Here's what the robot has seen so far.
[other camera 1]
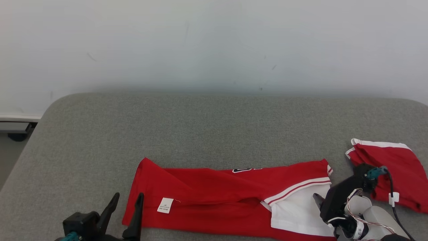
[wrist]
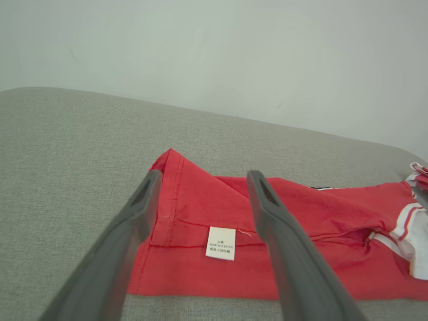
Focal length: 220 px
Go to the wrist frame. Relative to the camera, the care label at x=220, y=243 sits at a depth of 19 cm.
